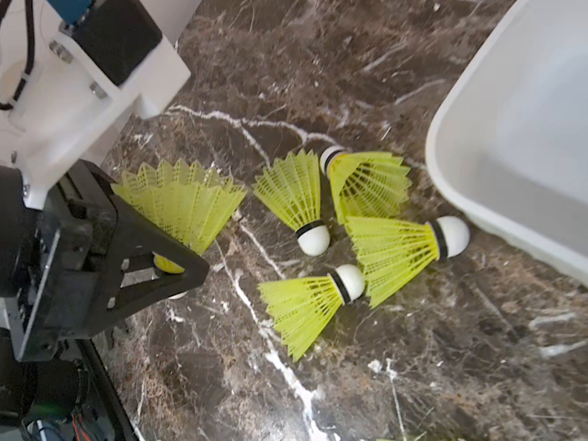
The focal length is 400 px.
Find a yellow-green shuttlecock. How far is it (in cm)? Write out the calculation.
Position in the image: (395, 246)
Opposite edges: (358, 262), (468, 228)
Size in the image = √((468 - 358)² + (262 - 228)²) = 115 px
Real size ≈ 7.9 cm
Distance from the camera = focal length × real size / size in the image = 400 × 7.9 / 115 = 27.5 cm
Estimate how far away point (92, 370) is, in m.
0.474
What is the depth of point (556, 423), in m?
0.230
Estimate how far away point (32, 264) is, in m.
0.173
